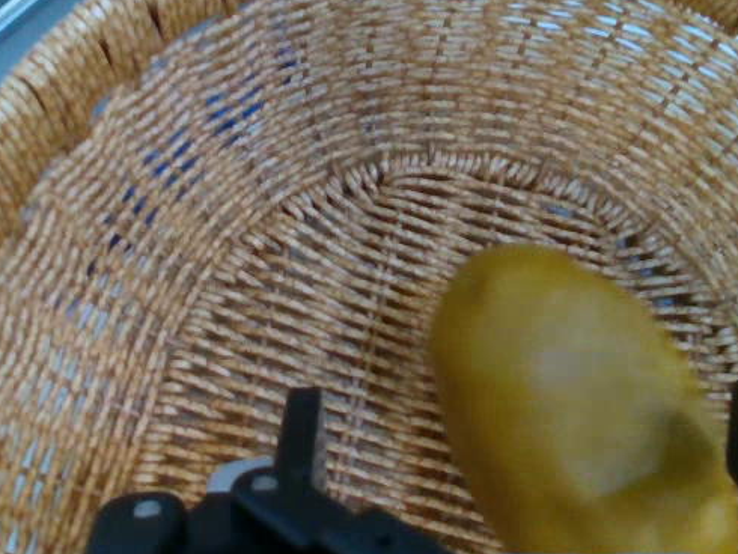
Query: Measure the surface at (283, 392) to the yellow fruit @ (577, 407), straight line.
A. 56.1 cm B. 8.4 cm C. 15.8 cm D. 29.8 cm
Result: B
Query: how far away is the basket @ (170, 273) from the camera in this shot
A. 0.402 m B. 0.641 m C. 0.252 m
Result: C
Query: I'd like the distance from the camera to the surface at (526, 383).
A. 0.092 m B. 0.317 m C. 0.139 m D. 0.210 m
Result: D
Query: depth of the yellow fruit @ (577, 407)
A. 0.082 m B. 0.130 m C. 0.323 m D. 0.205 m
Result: D
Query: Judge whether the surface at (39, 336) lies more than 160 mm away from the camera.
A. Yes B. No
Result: A
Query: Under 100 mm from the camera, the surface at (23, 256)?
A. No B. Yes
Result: A
